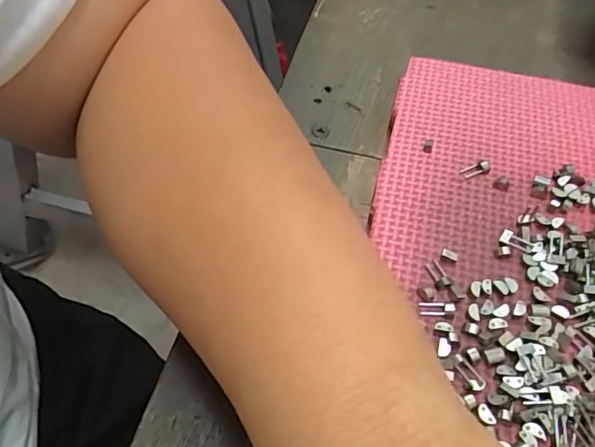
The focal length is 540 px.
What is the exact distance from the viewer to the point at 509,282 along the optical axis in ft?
0.645

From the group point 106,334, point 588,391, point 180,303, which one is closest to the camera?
point 180,303

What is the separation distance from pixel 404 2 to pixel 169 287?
267 millimetres

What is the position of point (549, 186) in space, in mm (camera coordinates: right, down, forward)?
(106, -15, 225)

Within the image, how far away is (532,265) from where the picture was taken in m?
0.202

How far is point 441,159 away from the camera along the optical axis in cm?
23.8

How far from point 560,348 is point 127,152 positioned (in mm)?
165

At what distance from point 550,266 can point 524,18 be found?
198mm

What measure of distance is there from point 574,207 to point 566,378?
7.8 centimetres

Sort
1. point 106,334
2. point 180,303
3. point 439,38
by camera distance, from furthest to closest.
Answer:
1. point 106,334
2. point 439,38
3. point 180,303

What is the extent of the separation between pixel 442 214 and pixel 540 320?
5.5cm

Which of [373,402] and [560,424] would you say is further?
[560,424]

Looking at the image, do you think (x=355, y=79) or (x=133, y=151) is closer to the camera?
(x=133, y=151)

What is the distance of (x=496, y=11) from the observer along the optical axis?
339mm

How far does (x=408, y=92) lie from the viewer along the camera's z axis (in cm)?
26.3

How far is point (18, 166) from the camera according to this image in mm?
900

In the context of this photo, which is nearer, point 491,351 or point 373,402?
point 373,402

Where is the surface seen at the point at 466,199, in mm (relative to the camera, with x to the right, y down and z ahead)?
(70, -10, 224)

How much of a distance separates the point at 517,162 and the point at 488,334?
88mm

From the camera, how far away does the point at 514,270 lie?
0.665 ft

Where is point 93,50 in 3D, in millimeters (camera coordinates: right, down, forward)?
(-75, -64, 198)

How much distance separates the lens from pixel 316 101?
282 mm

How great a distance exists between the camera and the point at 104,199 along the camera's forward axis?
0.617 ft
